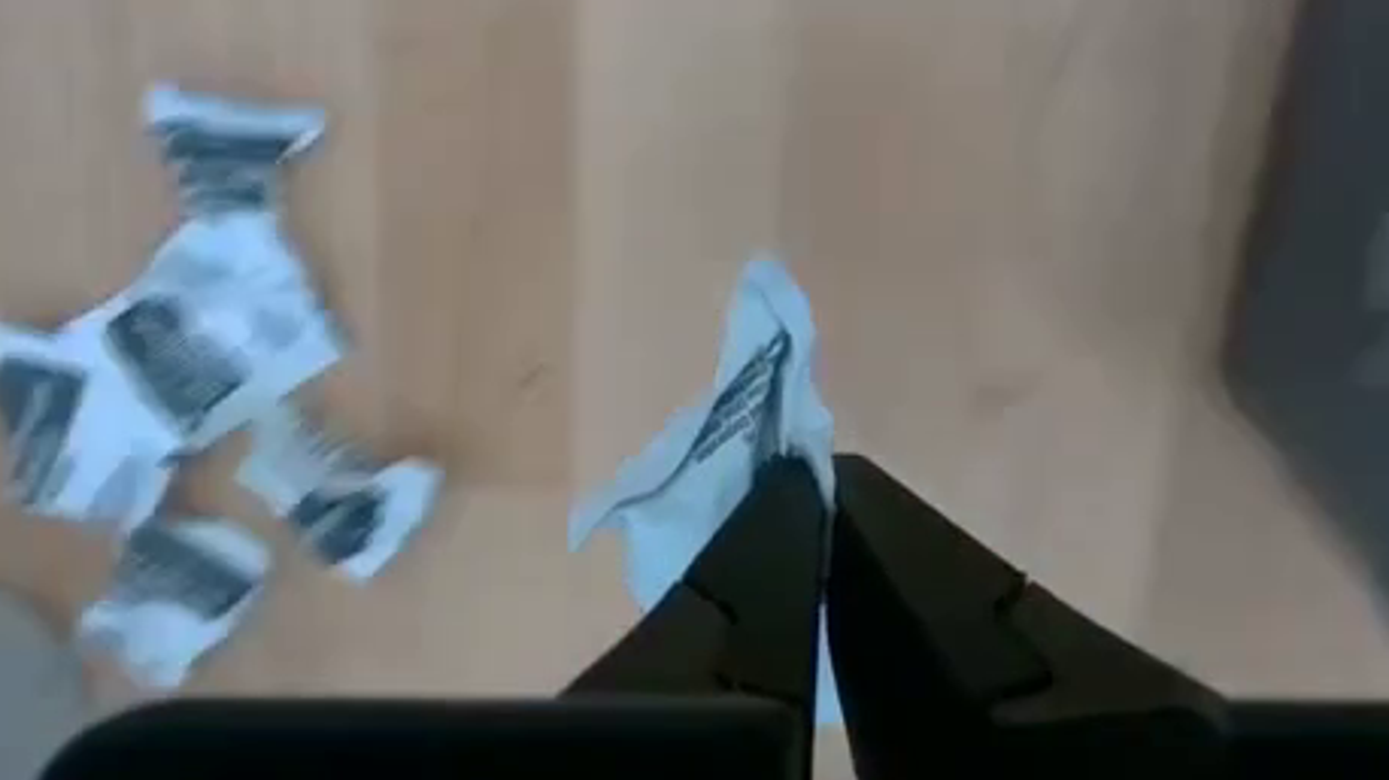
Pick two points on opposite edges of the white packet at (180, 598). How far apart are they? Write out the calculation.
Physical span ≈ 3.3 cm
Opposite edges: (121, 560), (230, 631)
Span in the image = √((230 - 121)² + (631 - 560)²) = 130 px
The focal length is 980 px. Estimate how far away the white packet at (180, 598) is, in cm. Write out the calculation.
Distance from the camera = focal length × physical span / span in the image = 980 × 3.3 / 130 = 24.9 cm
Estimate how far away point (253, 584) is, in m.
0.25
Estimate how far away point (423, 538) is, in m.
0.24
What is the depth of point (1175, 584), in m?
0.23
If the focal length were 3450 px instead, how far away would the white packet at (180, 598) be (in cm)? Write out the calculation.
Distance from the camera = focal length × physical span / span in the image = 3450 × 3.3 / 130 = 87.6 cm
